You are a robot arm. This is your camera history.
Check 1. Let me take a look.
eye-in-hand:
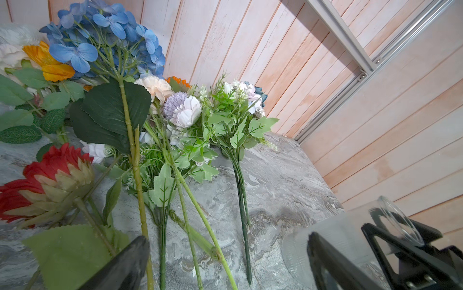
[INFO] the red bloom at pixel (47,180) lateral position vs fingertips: left by 175 mm
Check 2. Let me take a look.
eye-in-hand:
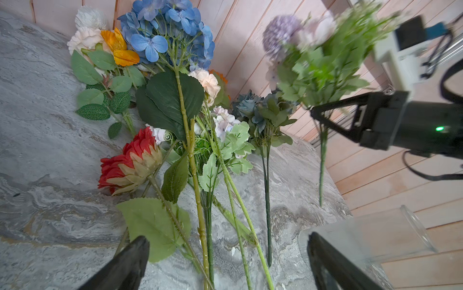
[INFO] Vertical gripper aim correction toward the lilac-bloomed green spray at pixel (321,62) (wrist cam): up
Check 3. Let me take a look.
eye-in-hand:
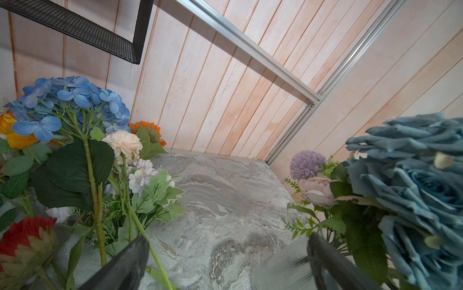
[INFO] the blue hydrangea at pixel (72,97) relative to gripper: left by 257 mm, up by 38 mm, forward by 224 mm
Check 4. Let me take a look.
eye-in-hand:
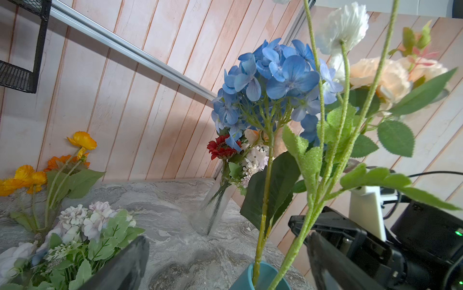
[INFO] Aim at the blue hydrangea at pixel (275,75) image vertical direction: up
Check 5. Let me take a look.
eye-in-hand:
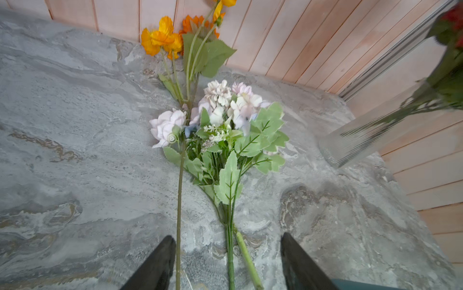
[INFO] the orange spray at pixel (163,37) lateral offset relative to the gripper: left by 105 mm
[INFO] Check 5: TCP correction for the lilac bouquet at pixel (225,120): right by 1 mm, up by 22 mm
